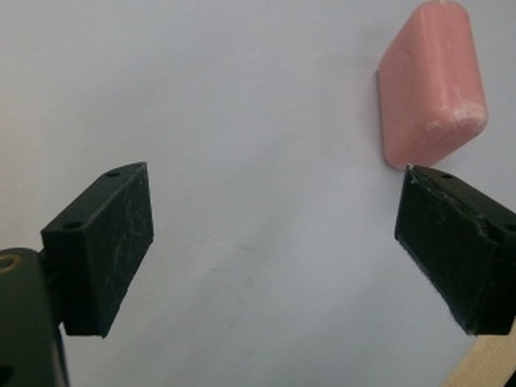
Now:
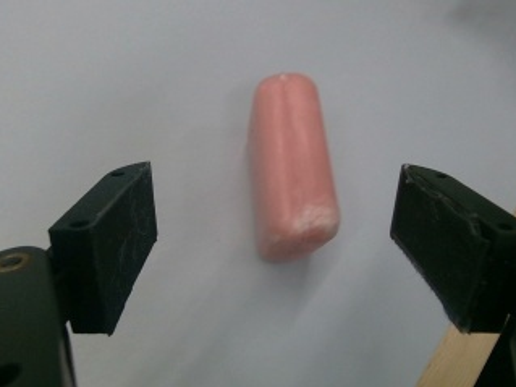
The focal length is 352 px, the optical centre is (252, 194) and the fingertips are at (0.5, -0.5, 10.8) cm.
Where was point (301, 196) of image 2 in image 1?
[460, 92]
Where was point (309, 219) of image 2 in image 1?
[467, 110]
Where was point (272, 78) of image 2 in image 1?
[431, 3]
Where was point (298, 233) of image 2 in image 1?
[456, 121]
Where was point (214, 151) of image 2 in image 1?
[346, 74]
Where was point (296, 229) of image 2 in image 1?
[455, 117]
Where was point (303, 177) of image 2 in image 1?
[460, 79]
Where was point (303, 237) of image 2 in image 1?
[460, 124]
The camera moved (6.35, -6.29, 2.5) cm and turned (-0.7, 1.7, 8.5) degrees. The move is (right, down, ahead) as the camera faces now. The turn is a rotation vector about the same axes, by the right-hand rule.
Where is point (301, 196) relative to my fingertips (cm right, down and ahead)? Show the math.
Same point in image 1: (460, 92)
Lens distortion: small
With the camera's turn undone = (460, 92) rotated by (0.7, -1.7, -8.5) degrees = (430, 60)
Parallax in y = 60 - 196 = -136 px
Pixels from centre = 60 - 194 = -134 px
Depth = (focal length * move down - pixels from centre * move ahead) / parallax = (352 * (-6.29) - (-134) * 2.5) / (-136) = (-2214.08 - (-335)) / (-136) = -1879.08 / (-136) = 13.8 cm
Right of the camera = (x - centre x) * depth / focal length = (301 - 252) * 13.8 / 352 = 1.9 cm
Down from the camera = (y - centre y) * depth / focal length = (196 - 194) * 13.8 / 352 = 0.1 cm
Offset = (right, down, depth) - fingertips = (1.9, 0.1, 13.8) - (0.5, -0.5, 10.8) = (1.4, 0.6, 3.0) cm
Would the fingertips close on that exact spot? no
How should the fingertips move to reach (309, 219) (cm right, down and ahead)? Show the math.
Same point in image 1: (467, 110)
Lens distortion: small
With the camera's turn undone = (467, 110) rotated by (0.7, -1.7, -8.5) degrees = (439, 77)
Parallax in y = 77 - 219 = -142 px
Pixels from centre = 77 - 194 = -117 px
Depth = (focal length * move down - pixels from centre * move ahead) / parallax = (352 * (-6.29) - (-117) * 2.5) / (-142) = (-2214.08 - (-292.5)) / (-142) = -1921.58 / (-142) = 13.5 cm
Right of the camera = (x - centre x) * depth / focal length = (309 - 252) * 13.5 / 352 = 2.2 cm
Down from the camera = (y - centre y) * depth / focal length = (219 - 194) * 13.5 / 352 = 1.0 cm
Offset = (right, down, depth) - fingertips = (2.2, 1.0, 13.5) - (0.5, -0.5, 10.8) = (1.7, 1.5, 2.7) cm
Would the fingertips close on that exact spot? no
